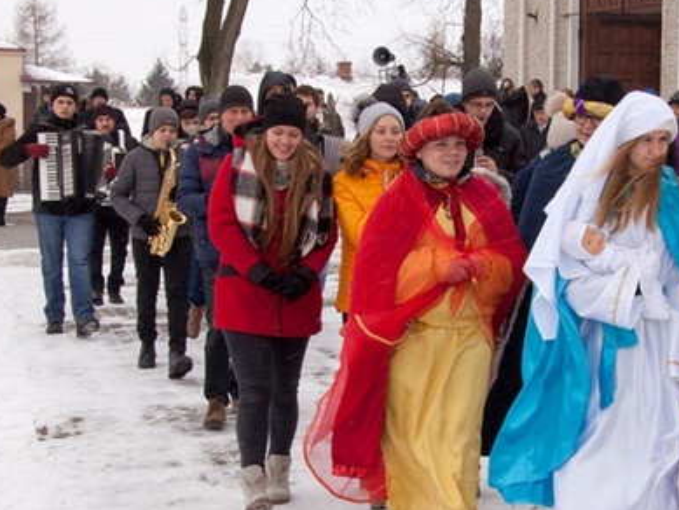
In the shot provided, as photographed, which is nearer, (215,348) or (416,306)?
(416,306)

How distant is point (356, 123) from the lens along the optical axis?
7.53m

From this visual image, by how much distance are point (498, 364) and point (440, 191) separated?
0.74 m

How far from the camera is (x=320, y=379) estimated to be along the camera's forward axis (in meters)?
8.75

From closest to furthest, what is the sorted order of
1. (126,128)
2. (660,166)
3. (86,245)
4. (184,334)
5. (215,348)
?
(660,166)
(215,348)
(184,334)
(86,245)
(126,128)

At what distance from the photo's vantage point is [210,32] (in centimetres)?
2626

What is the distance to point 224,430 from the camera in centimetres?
758

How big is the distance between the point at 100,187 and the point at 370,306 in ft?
20.4

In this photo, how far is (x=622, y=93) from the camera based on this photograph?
5.47m

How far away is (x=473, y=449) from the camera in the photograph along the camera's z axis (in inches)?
202

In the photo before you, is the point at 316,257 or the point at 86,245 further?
the point at 86,245

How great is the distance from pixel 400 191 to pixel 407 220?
121 mm

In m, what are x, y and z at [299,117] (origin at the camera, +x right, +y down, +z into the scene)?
(-0.18, -0.61, 6.10)

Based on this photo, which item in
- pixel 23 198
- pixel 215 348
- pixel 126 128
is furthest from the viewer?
pixel 23 198

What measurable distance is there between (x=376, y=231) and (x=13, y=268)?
10.5m

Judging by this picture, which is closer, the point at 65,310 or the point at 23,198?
the point at 65,310

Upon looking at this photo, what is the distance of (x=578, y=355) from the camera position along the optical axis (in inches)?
178

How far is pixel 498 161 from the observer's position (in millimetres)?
10232

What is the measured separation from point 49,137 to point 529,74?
1241 cm

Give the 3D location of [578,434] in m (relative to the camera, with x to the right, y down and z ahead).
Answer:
(0.80, 0.60, 4.51)

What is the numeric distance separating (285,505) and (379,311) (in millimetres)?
1359

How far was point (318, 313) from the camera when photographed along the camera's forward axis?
6.11 metres

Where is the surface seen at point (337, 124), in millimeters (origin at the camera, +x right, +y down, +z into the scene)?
(-19, -1787, 18886)
